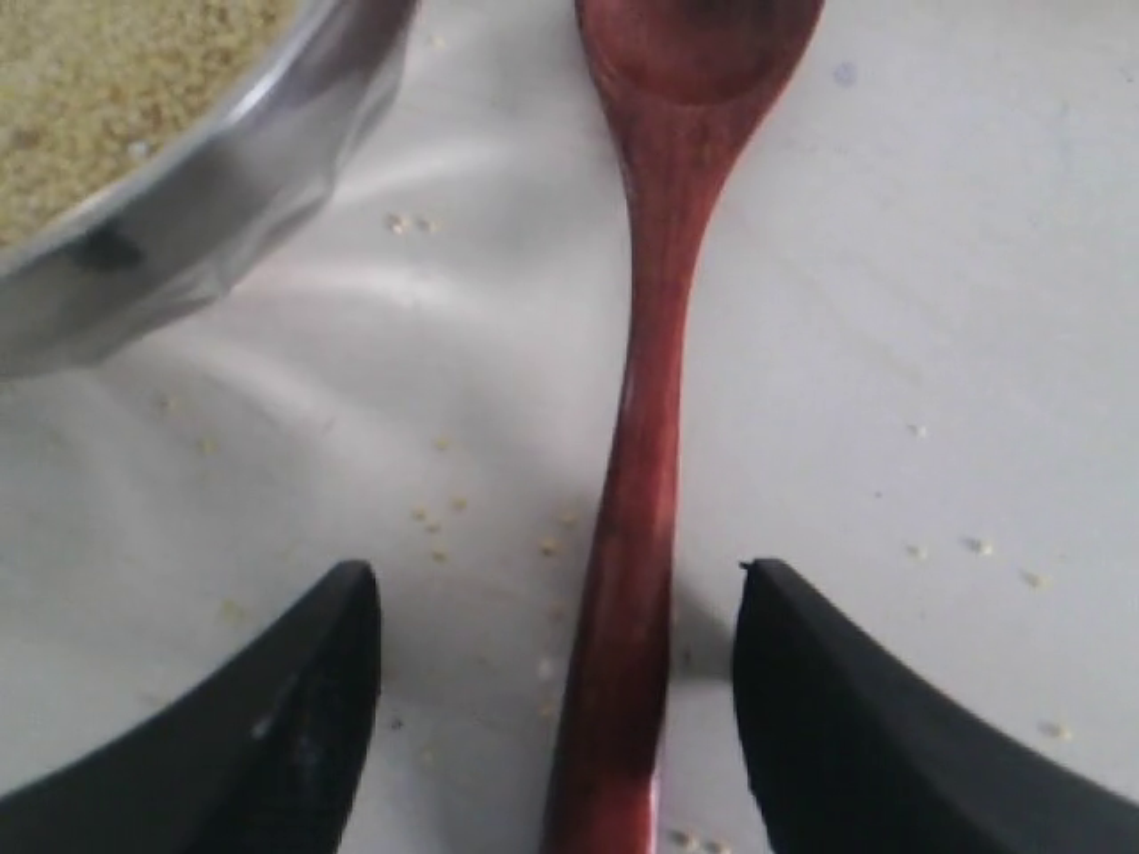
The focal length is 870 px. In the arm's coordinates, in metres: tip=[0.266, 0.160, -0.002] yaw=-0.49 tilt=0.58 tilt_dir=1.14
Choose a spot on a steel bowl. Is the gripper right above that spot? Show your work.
Steel bowl: pixel (161, 241)
Where the gripper would land: (562, 620)
Error right in the picture ≈ -0.039 m
Error up in the picture ≈ 0.036 m
Picture right, in the arm's axes = (cos(yaw), sin(yaw)) = (cos(-0.49), sin(-0.49)) = (0.882, -0.471)
Picture up, in the arm's axes = (-sin(yaw), cos(yaw)) = (0.471, 0.882)
Move = error right × picture right + error up × picture up = -0.039 × (0.882, -0.471) + 0.036 × (0.471, 0.882) = (-0.017, 0.050) m
Target = tip + move = (0.266, 0.160) + (-0.017, 0.050) = (0.249, 0.210) m
Length of the move = √((-0.017)² + 0.050²) = 0.053 m
Lined up (within 0.02 m)? 0.053 ≥ 0.02, so no
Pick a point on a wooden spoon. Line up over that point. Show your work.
Wooden spoon: pixel (689, 72)
Where the gripper would land: (562, 620)
Error right in the picture ≈ 0.020 m
Error up in the picture ≈ 0.089 m
Picture right, in the arm's axes = (cos(yaw), sin(yaw)) = (cos(-0.49), sin(-0.49)) = (0.882, -0.471)
Picture up, in the arm's axes = (-sin(yaw), cos(yaw)) = (0.471, 0.882)
Move = error right × picture right + error up × picture up = 0.020 × (0.882, -0.471) + 0.089 × (0.471, 0.882) = (0.060, 0.069) m
Target = tip + move = (0.266, 0.160) + (0.060, 0.069) = (0.326, 0.229) m
Length of the move = √(0.060² + 0.069²) = 0.091 m
Lined up already (within 0.02 m)? 0.091 ≥ 0.02, so no
